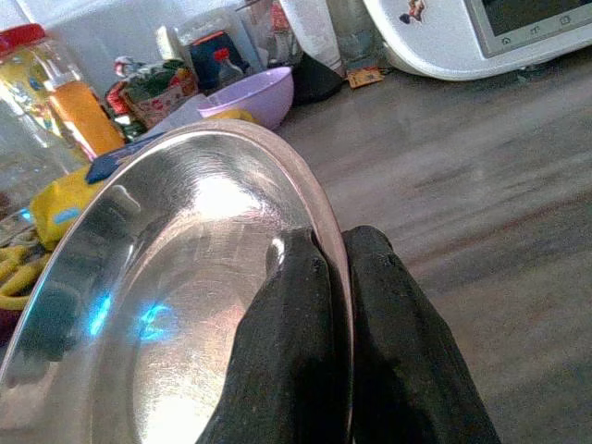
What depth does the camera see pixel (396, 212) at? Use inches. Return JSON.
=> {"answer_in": 9.1}
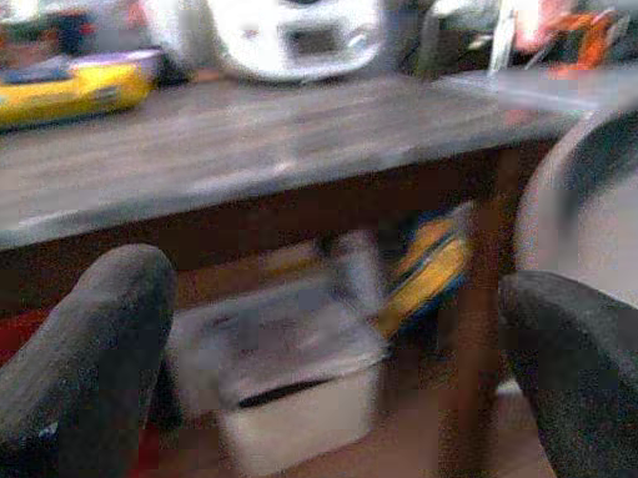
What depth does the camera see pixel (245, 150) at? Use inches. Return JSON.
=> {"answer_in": 19.3}
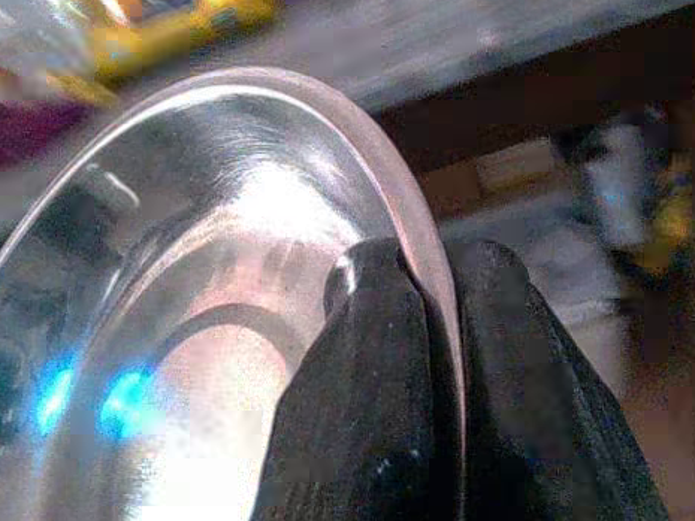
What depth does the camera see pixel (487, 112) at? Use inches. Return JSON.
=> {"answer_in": 16.0}
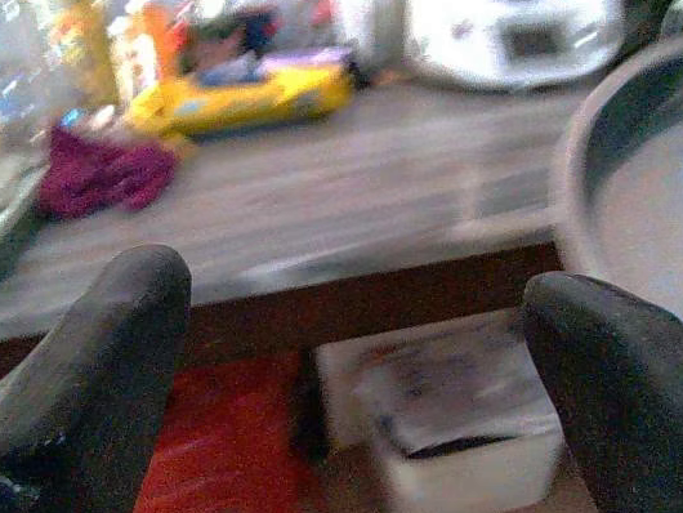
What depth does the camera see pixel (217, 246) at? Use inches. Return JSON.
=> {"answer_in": 13.0}
